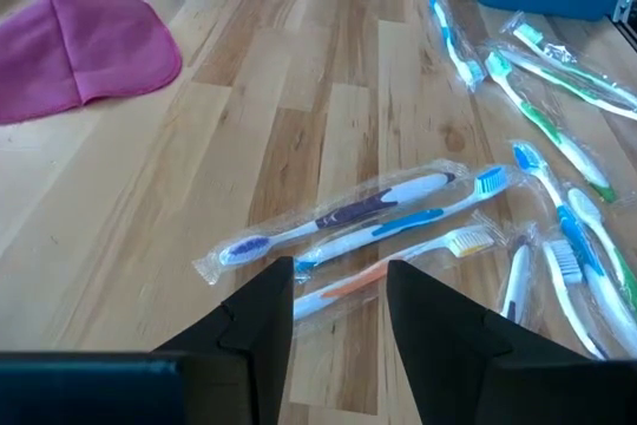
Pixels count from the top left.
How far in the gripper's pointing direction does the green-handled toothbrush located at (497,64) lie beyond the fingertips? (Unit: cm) It's 32 centimeters.
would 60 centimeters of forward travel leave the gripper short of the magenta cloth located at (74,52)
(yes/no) no
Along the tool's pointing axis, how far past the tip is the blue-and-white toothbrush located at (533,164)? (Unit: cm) Roughly 20 centimeters ahead of the tips.
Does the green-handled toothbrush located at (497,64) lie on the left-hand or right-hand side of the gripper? Hmm, right.
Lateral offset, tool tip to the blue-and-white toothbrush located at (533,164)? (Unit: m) 0.17 meters right to line up with the blue-and-white toothbrush located at (533,164).
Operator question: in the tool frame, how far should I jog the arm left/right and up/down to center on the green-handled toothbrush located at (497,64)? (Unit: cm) The alignment correction needed for the green-handled toothbrush located at (497,64) in the gripper's own frame is 18 centimeters right and 7 centimeters up.
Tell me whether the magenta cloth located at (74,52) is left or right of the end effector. Left, as far as I can tell.
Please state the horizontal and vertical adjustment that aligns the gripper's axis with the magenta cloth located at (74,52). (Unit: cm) To center the magenta cloth located at (74,52) on the tool axis, the gripper moves 22 centimeters left and 8 centimeters up.
